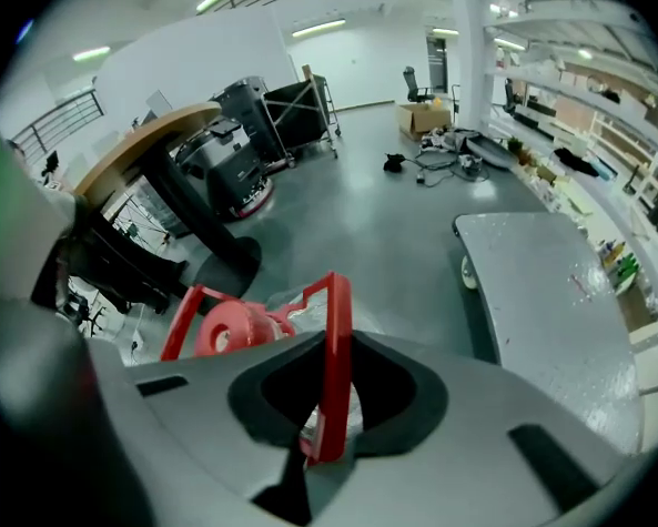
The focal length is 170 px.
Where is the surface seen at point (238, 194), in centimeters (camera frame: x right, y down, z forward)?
(-70.9, -51.8, 114.9)

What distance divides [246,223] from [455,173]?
159.2cm

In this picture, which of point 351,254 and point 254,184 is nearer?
point 351,254

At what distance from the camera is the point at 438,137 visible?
1.039 metres

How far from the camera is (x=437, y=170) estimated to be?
940mm

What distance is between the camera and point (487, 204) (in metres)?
0.665

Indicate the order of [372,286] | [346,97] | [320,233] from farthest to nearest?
[346,97]
[320,233]
[372,286]

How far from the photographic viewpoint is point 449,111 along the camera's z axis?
38.63 inches

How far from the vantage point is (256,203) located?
1290mm

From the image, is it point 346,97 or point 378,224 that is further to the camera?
point 346,97

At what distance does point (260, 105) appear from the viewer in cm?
116.3

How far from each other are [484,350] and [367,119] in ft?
11.223

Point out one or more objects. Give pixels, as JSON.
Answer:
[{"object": "cap", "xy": [229, 332]}, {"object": "red handle", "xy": [335, 352]}]

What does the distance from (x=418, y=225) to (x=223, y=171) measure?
1.304 metres

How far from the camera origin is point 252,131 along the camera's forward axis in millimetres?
1346

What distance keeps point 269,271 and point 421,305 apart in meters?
0.740

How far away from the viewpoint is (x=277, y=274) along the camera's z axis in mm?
846

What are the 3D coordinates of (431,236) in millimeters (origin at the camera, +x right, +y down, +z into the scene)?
(470, -118, 686)
